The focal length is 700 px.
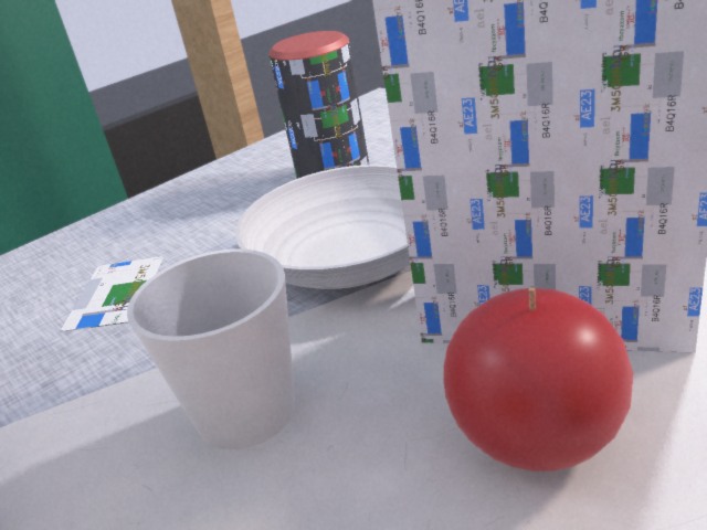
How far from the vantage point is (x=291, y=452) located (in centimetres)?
35.0

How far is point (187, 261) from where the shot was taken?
368 millimetres

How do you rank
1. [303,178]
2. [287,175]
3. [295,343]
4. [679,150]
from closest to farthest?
[679,150] < [295,343] < [303,178] < [287,175]

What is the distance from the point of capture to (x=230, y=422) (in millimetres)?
344

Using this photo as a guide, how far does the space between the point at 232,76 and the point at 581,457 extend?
5.070 ft

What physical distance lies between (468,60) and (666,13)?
0.265 ft

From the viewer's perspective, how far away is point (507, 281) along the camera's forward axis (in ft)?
1.21

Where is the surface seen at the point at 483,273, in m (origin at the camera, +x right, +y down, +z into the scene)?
(0.069, 0.004, 0.369)

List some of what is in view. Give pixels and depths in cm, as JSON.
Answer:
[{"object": "cup", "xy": [231, 360], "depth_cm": 31.9}, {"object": "can", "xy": [319, 102], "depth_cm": 55.6}, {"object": "card", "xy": [111, 294], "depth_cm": 51.3}, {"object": "bowl", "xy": [331, 226], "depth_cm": 53.6}]

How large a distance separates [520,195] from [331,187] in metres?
0.23

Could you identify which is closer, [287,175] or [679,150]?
[679,150]

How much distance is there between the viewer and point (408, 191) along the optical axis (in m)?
0.35

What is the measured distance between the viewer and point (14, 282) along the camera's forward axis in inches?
21.91

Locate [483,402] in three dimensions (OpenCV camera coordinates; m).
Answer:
(0.053, 0.056, 0.284)

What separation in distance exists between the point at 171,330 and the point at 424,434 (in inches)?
5.56

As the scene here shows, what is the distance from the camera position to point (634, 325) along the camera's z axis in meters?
0.36

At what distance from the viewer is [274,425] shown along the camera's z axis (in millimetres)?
358

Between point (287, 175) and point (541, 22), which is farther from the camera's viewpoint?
point (287, 175)
